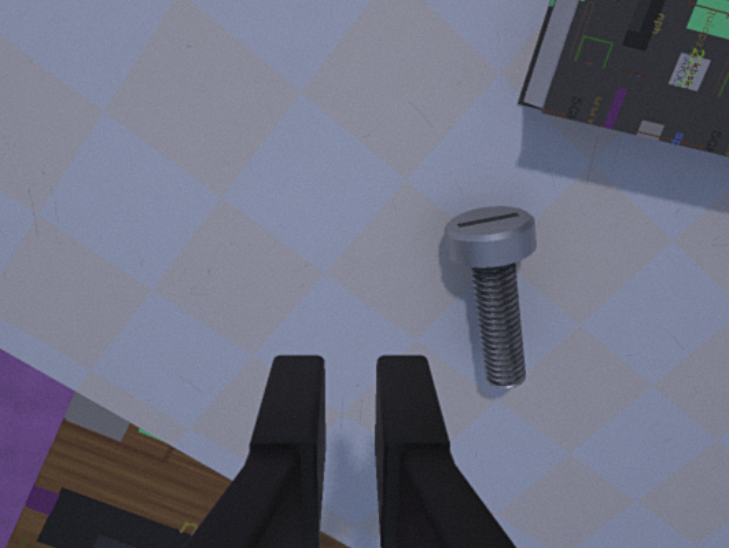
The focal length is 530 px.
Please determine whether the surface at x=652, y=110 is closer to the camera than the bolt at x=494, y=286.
Yes.

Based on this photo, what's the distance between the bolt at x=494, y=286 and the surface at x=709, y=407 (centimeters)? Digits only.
16.3

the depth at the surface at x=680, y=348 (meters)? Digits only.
0.277

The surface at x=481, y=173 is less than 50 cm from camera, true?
Yes.

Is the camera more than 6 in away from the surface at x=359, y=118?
Yes.

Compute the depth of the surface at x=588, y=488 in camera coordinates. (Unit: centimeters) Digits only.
31.4

